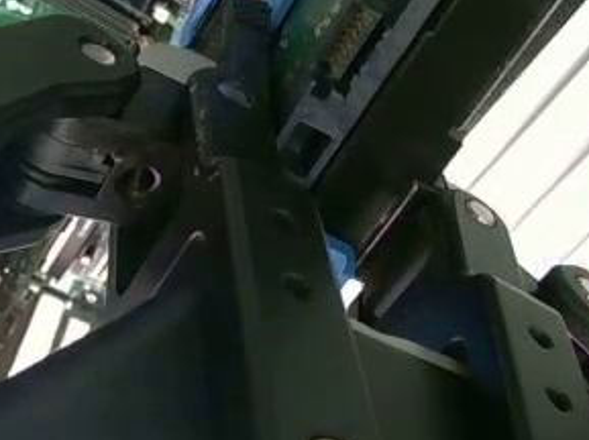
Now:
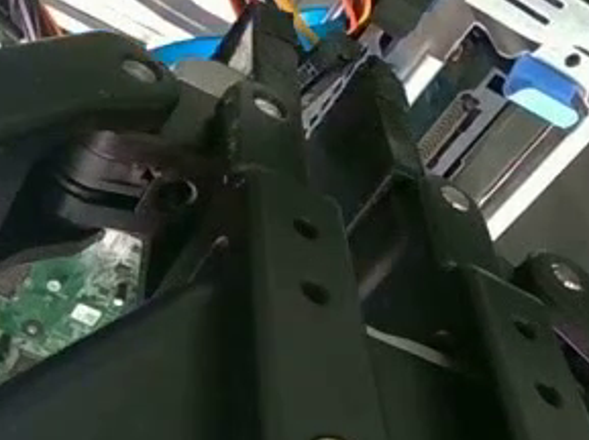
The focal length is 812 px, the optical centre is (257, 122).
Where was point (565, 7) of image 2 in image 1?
out of view
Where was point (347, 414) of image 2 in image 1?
on the gripper
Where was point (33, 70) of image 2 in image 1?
on the gripper
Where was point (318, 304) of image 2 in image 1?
on the gripper
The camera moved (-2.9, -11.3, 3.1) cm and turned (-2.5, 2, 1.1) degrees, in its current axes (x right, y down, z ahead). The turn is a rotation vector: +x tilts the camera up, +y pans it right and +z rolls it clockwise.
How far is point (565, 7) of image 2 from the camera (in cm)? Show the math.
In image 1: out of view, so can't triangulate
Depth by eye ≈ 15.8 cm
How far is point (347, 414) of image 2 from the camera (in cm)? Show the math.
In image 1: it moves with the camera, so can't triangulate
Depth by eye ≈ 6.8 cm
